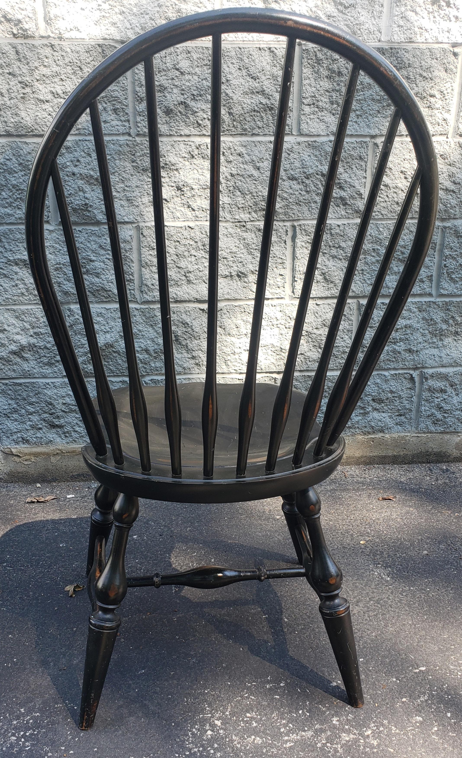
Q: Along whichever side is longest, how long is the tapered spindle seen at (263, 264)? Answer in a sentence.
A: That's around 51.1 centimetres.
